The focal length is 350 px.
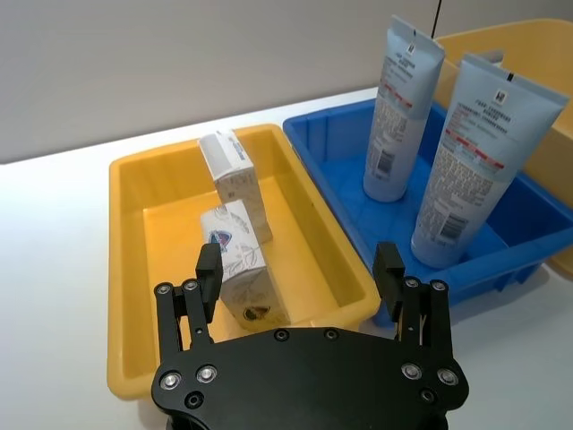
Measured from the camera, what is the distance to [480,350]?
286 mm

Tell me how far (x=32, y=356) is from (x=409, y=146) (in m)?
0.389

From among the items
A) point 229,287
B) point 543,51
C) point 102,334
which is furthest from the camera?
point 543,51

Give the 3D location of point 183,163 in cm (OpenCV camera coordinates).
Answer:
(-11.3, -5.8, 39.1)

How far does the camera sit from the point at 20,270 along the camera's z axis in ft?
1.184

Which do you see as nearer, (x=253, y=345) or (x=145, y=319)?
(x=253, y=345)

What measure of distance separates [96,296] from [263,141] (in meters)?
0.236

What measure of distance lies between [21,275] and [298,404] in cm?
37.9

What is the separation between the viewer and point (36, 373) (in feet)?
0.964

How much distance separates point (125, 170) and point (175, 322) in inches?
11.02

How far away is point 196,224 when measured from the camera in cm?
39.6

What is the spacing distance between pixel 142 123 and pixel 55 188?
5.47 inches

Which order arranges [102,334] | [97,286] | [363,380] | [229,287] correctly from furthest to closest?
[97,286] → [102,334] → [229,287] → [363,380]

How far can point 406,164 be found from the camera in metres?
0.355

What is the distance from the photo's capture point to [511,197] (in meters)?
0.329

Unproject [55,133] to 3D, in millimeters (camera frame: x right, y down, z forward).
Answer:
(-304, -108, 458)

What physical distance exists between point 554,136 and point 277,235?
0.262 meters

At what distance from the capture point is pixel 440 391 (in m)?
0.101

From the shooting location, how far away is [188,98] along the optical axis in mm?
481

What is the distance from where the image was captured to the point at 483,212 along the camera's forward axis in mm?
272

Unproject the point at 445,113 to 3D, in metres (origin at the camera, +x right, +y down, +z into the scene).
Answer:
(0.178, -0.114, 0.391)

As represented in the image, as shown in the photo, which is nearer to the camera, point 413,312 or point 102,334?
point 413,312
